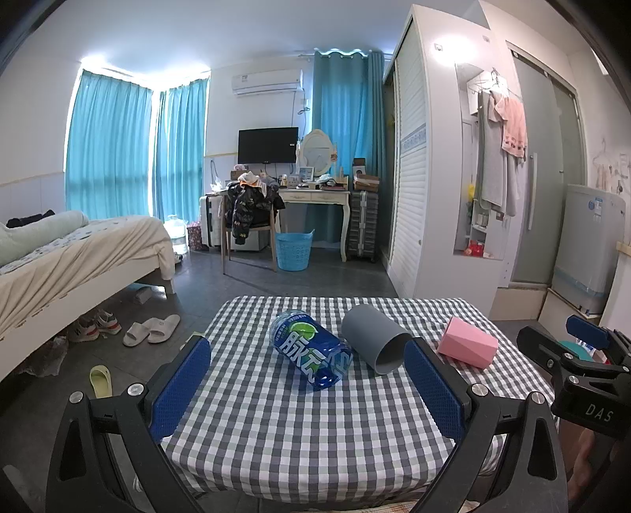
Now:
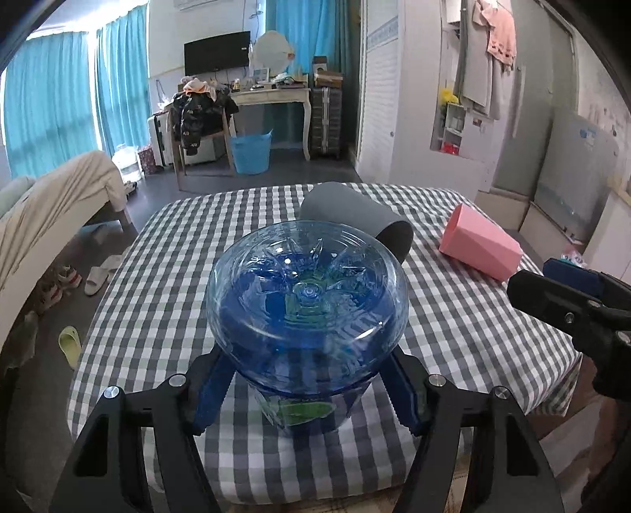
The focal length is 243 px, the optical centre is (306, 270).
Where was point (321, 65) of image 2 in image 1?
[360, 167]
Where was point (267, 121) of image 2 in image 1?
[309, 219]
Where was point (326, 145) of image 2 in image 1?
[362, 248]
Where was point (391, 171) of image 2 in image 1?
[417, 279]
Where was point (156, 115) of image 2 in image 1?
[208, 196]
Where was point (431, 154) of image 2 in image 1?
[455, 258]
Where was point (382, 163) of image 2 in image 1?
[410, 270]
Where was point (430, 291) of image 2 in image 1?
hidden
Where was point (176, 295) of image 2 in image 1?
[252, 366]
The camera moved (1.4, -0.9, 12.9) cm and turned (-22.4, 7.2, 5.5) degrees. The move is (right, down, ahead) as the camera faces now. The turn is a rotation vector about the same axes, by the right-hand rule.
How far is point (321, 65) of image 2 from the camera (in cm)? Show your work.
Same point in image 1: (360, 167)
Lens distortion: too large to triangulate
Estimated depth ≈ 177.7 cm
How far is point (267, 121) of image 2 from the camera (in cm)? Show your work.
Same point in image 1: (309, 219)
Lens distortion: too large to triangulate
Estimated depth ≈ 219.5 cm
